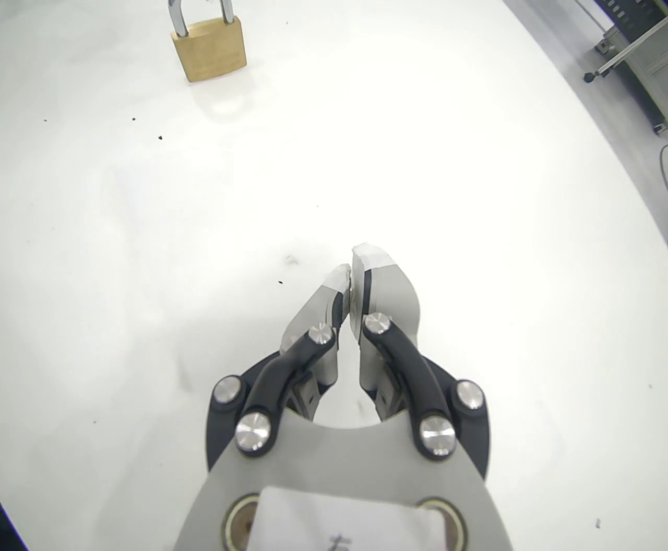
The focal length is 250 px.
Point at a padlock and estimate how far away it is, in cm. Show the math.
Location: (210, 47)
Edge pixels: (172, 42), (242, 32)
Span in pixels = √((242 - 172)² + (42 - 32)²) = 71 px
True span ≈ 4.4 cm
Depth = focal length × true span / span in pixels = 250 × 4.4 / 71 = 15.5 cm
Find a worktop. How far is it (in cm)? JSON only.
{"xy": [469, 156], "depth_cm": 19.6}
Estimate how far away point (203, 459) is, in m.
0.118
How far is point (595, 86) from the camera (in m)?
1.485
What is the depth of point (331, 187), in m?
0.166
